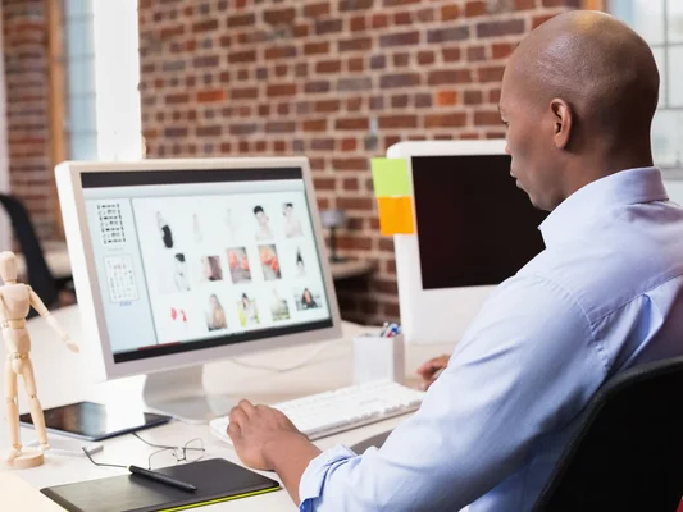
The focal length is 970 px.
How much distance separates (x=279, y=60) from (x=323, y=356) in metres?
2.31

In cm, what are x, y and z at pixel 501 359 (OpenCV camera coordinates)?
(16, 11, 98)

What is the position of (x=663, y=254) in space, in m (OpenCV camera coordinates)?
(0.35, 0.00, 1.05)

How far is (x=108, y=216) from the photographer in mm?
1645

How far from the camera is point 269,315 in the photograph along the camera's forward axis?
1.84m

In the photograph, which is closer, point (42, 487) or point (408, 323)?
point (42, 487)

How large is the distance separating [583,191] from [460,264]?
1040mm

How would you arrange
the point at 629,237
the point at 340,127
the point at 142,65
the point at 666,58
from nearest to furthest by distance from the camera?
the point at 629,237, the point at 666,58, the point at 340,127, the point at 142,65

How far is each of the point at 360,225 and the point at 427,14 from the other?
0.90 meters

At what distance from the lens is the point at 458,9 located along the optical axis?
12.0 feet

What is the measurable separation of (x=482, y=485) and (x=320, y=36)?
3306 mm

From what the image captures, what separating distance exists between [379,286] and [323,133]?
0.70 m

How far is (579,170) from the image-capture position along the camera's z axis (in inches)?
43.2

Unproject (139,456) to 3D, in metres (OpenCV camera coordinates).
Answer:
(-0.31, 0.31, 1.51)

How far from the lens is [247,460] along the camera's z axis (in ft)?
4.69

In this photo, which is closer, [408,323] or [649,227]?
[649,227]

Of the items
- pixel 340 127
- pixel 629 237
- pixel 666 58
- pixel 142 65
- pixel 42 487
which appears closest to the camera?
pixel 629 237

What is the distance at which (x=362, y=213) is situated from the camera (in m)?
4.04

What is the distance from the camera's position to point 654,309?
1009mm

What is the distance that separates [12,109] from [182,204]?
14.0 ft

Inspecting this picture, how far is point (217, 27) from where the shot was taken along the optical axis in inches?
176

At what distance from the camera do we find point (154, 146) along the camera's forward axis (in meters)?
4.82

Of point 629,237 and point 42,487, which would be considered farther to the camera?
point 42,487
